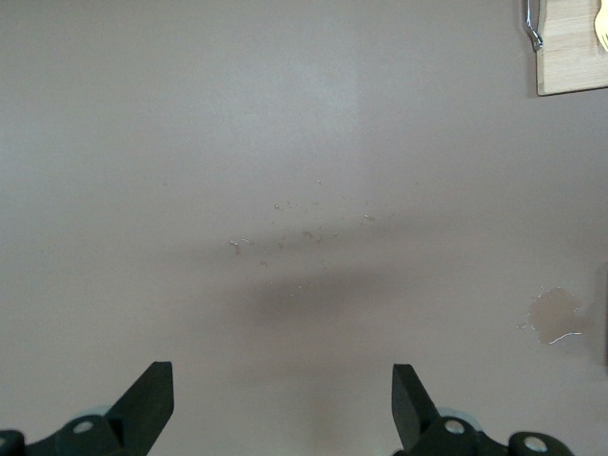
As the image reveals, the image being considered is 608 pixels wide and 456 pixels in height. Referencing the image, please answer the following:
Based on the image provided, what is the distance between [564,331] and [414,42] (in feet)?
1.641

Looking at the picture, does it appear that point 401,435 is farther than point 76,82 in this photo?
No

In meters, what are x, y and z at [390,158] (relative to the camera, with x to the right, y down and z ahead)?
(0.124, -0.099, 0.534)

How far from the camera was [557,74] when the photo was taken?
1.654 feet

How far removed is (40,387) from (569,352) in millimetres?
857

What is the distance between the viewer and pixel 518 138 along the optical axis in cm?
52.8

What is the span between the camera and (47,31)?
1.652 feet

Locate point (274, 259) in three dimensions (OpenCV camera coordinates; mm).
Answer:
(-45, 48, 561)

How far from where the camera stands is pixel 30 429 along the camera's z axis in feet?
2.018

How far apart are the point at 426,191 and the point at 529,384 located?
1.207 feet

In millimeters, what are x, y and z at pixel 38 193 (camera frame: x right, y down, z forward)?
(-388, -51, 544)

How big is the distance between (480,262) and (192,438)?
549 millimetres

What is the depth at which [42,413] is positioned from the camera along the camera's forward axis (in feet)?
2.001

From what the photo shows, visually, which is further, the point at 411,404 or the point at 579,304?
the point at 579,304

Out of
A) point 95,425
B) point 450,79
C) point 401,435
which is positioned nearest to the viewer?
point 95,425

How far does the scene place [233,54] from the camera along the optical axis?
0.509 m

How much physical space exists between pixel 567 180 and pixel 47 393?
2.874 ft

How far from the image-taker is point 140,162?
53.5cm

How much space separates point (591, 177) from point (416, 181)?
258mm

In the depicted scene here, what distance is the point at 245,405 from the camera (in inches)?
23.86

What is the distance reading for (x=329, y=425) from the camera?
24.10 inches

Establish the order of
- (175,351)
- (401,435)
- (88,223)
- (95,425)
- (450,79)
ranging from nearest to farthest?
(95,425)
(401,435)
(450,79)
(88,223)
(175,351)

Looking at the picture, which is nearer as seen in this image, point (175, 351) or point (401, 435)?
point (401, 435)
